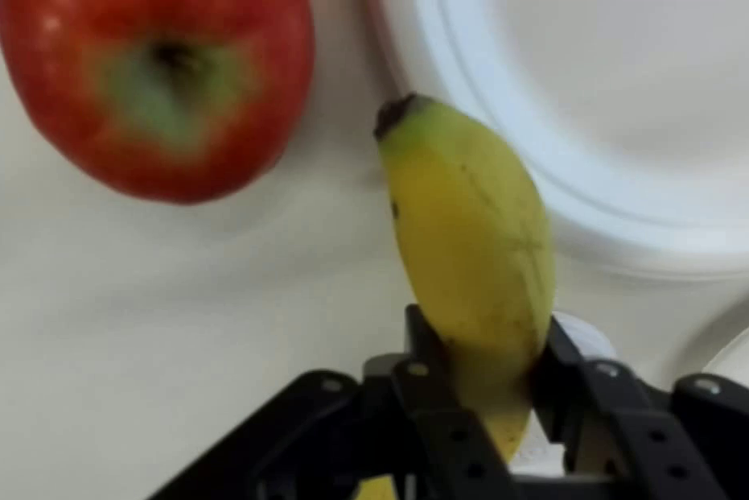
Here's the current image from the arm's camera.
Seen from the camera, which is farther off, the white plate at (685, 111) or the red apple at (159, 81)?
the white plate

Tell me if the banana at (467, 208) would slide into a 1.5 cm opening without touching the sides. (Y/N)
N

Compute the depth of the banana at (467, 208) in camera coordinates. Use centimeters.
approximately 12.5 cm

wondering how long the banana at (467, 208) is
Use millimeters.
approximately 72 mm

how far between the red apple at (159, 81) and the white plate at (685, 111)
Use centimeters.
approximately 15.1 cm

